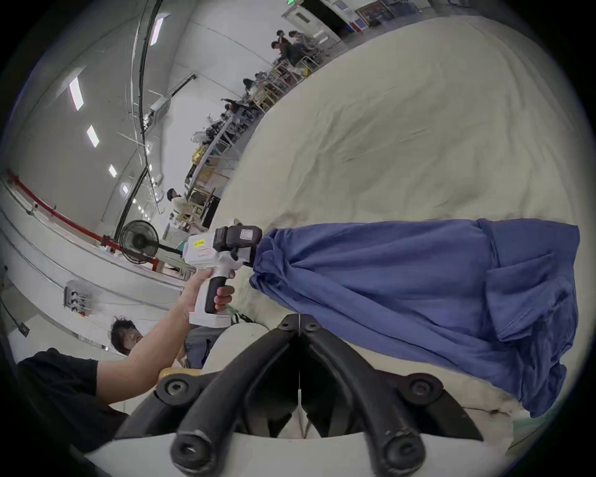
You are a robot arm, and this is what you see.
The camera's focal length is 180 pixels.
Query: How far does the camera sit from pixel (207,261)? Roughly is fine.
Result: about 305 millimeters
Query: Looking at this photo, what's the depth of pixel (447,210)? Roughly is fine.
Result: about 161 millimeters
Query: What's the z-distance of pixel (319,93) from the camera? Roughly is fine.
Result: about 603 millimeters
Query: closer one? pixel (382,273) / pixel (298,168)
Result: pixel (382,273)
